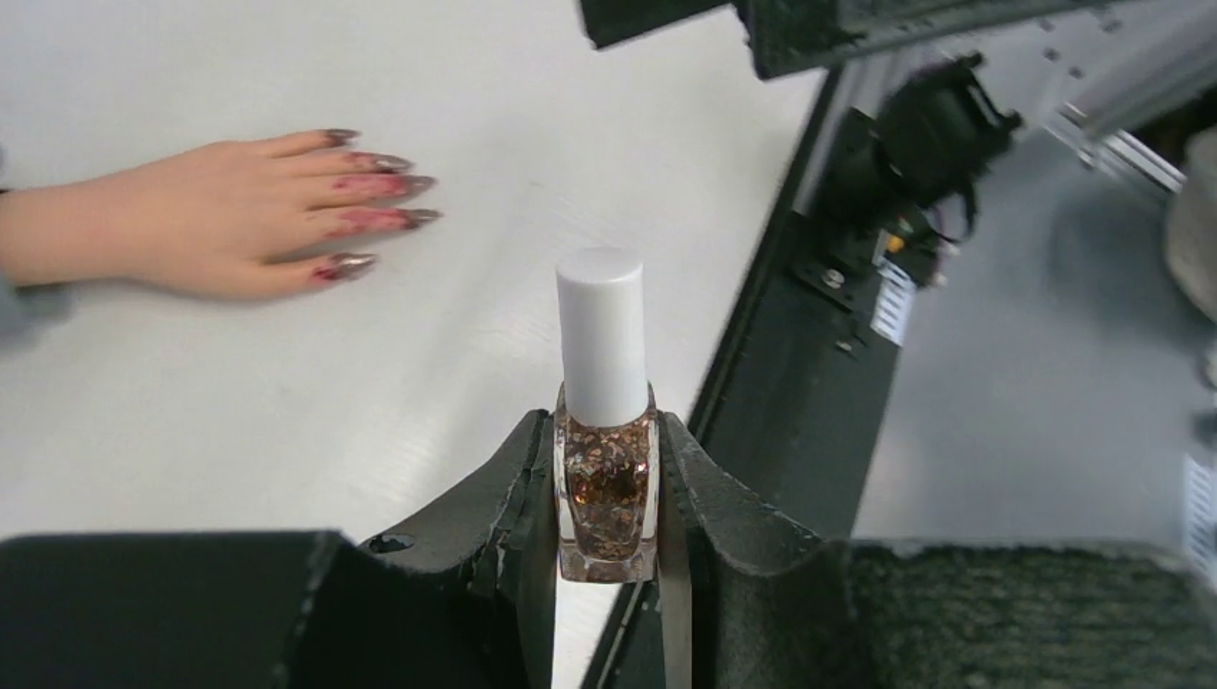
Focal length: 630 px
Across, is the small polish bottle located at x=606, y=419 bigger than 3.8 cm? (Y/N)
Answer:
N.
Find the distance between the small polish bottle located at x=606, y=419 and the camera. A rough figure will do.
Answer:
About 12 cm.
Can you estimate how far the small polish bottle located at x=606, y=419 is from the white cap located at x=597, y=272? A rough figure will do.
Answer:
About 3 cm.
